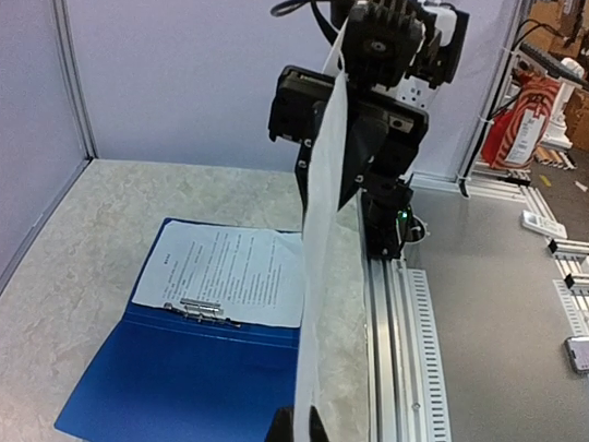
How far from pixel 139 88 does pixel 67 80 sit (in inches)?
8.01

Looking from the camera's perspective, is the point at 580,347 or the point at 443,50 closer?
the point at 443,50

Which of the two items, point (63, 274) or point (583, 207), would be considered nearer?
point (63, 274)

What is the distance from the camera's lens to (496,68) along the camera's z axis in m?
0.72

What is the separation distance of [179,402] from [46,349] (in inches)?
10.45

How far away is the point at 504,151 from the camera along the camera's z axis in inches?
37.54

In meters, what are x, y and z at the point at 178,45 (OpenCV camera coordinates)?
(-0.261, -0.396, 0.746)

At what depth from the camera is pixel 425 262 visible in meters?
0.71

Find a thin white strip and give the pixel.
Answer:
(319, 246)

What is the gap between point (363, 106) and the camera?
21.7 centimetres

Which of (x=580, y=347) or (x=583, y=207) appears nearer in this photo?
(x=580, y=347)

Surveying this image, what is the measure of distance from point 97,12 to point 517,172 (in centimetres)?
124.1

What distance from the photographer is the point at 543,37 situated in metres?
0.67

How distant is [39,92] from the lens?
0.68 m

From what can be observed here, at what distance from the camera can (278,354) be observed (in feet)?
1.80

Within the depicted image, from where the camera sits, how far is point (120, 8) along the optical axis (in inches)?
26.96

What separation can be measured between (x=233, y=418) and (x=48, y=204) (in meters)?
0.68

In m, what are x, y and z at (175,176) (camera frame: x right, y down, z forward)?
(-0.289, -0.109, 0.864)
